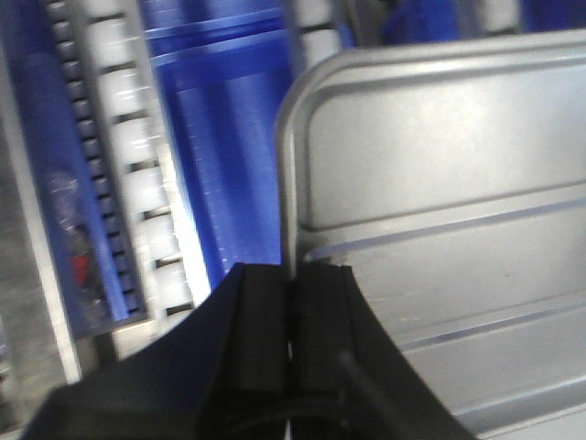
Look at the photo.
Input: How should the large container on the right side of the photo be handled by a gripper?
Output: It should be gripped firmly by its raised rim and kept level while it is being moved.
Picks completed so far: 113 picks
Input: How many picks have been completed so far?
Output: A total of 113 picks have been completed so far.
Input: Which one is closer up, the point at [202, 272] or the tray at [440, 182]?
Output: the tray at [440, 182]
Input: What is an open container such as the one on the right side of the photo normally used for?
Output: It is normally used for holding, storing or carrying items.
Input: Which is the far one, the point at [326, 24] or the point at [332, 423]?
Output: the point at [326, 24]
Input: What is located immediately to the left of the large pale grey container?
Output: A blue container is located immediately to the left of the large pale grey container.
